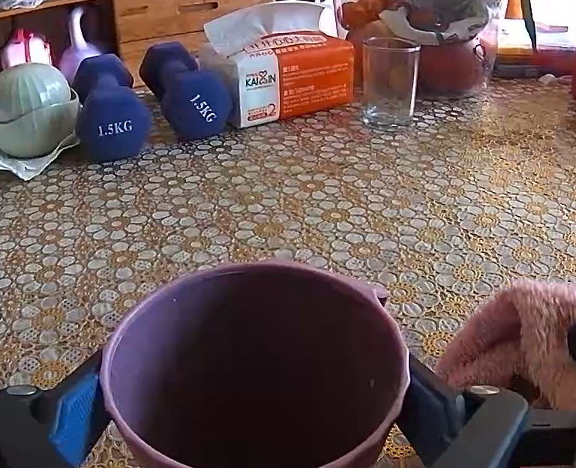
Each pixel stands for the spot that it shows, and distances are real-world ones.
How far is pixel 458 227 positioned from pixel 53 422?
12.89 inches

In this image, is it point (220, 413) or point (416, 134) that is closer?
point (220, 413)

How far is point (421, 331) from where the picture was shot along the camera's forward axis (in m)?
0.29

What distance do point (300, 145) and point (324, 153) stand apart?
2.8 centimetres

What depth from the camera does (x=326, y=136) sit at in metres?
0.51

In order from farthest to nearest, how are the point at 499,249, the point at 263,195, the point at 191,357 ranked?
the point at 263,195, the point at 499,249, the point at 191,357

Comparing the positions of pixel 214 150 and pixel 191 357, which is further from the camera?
pixel 214 150

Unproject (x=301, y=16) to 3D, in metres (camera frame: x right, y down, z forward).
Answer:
(0.016, -0.216, 0.531)

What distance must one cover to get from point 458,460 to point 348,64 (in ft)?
1.67

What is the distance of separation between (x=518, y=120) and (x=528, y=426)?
51.8cm

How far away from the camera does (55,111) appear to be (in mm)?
459

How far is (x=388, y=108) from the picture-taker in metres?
0.52

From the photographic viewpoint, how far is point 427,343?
284 mm

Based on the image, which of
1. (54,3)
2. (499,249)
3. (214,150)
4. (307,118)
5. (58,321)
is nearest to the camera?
(58,321)

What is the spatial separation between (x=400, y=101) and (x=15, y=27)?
1529 mm

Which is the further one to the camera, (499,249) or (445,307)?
(499,249)

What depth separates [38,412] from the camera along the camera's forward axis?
95mm

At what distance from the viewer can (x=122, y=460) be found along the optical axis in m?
0.22

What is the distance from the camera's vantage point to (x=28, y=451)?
0.07 m

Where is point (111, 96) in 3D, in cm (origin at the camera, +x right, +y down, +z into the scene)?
(-15.0, -11.8, 45.5)

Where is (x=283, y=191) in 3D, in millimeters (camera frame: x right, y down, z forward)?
(-3, -32, 422)

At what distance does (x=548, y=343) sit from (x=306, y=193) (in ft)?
0.84

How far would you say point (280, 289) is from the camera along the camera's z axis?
154 millimetres
